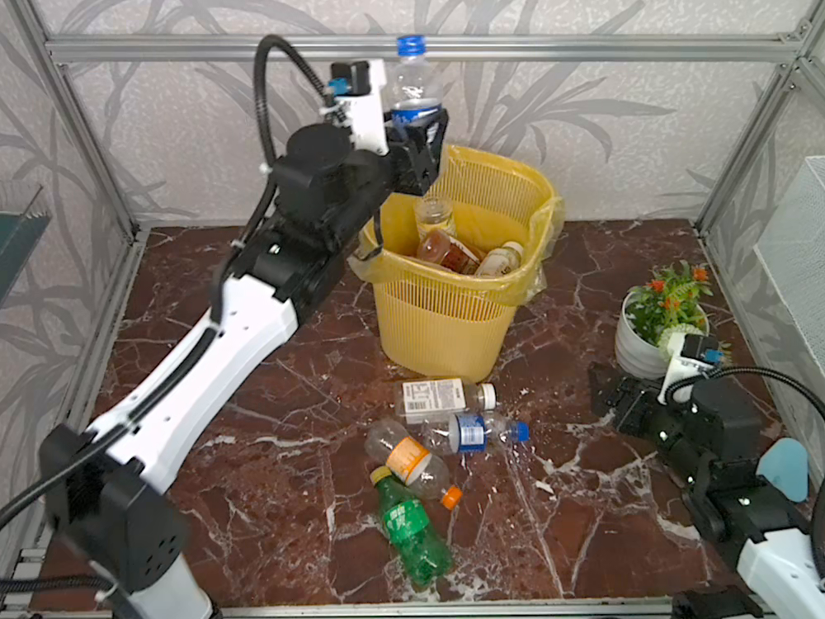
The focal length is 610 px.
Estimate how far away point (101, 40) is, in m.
0.948
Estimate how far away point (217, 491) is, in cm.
88.9
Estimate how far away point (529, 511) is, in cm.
87.2
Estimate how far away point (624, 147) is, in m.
1.142
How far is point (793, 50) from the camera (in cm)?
96.1
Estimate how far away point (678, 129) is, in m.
1.110
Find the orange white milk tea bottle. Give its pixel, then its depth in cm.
(501, 262), 93.1 cm
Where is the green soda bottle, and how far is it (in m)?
(428, 562), 0.773 m
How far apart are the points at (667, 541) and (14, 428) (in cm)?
96.4
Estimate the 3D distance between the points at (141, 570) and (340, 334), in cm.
63.0
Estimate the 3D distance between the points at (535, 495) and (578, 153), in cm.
63.0
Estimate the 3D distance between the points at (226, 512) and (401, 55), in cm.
66.2
